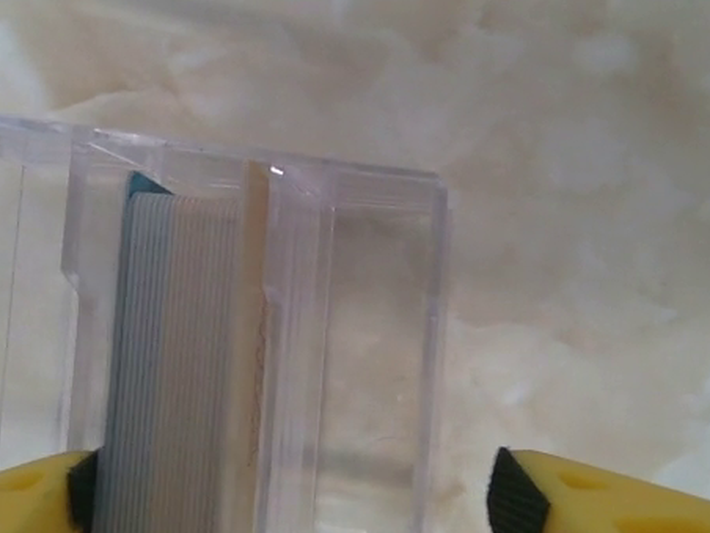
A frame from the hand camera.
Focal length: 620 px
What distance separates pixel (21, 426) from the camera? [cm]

Close to 14.5 centimeters.

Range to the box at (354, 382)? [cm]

It's roughly 16.3 centimeters from the lens.

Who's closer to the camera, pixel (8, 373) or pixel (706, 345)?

Should be pixel (8, 373).

